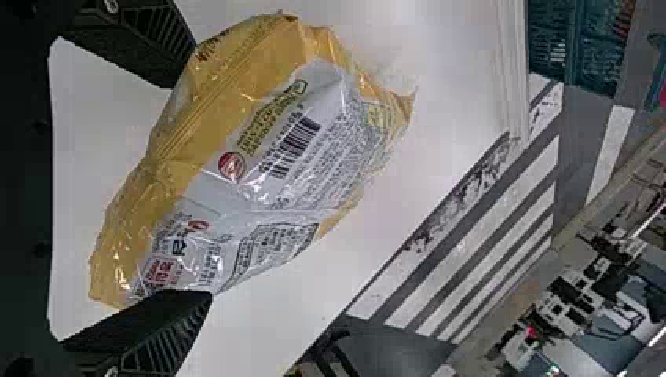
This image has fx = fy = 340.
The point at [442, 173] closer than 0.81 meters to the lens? yes
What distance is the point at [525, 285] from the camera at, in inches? 236.0
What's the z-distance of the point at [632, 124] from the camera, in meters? 4.329
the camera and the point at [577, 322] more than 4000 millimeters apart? yes
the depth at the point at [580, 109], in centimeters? 292.0
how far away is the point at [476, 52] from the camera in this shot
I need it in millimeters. 401
